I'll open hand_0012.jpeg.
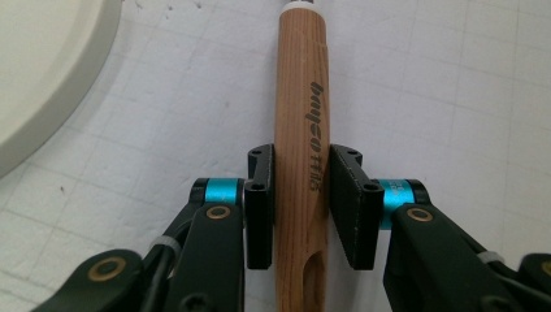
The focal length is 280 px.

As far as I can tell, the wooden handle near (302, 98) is 9 centimeters from the camera.
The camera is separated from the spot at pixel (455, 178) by 11 centimeters.
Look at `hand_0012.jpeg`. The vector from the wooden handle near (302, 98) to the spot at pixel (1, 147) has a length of 12 centimeters.
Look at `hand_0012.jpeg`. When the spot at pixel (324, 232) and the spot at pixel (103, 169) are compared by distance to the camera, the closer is the spot at pixel (324, 232).
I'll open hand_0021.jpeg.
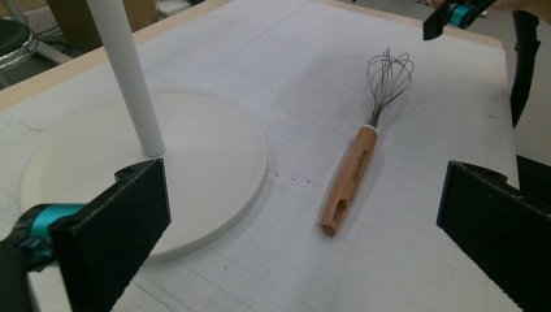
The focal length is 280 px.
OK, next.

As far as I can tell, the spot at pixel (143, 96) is 22 centimeters from the camera.
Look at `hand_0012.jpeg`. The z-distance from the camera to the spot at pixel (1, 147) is 11 centimeters.
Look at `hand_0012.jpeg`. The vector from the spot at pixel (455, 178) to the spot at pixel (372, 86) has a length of 5 centimeters.
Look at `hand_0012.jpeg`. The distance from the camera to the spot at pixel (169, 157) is 12 centimeters.
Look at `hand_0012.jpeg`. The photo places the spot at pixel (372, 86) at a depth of 13 centimeters.
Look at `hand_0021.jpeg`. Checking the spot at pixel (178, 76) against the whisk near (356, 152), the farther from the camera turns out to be the spot at pixel (178, 76).
